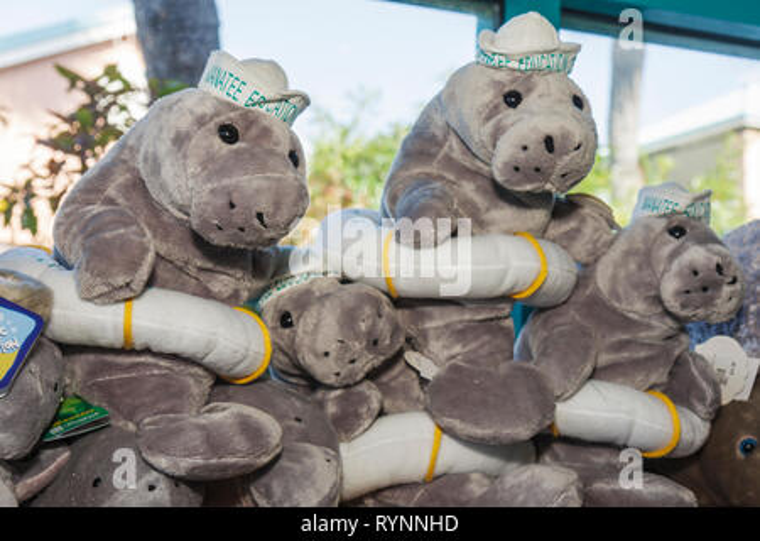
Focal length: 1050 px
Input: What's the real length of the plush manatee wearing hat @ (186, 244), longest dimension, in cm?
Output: 29.0 cm
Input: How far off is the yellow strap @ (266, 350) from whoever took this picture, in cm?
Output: 70.6 cm
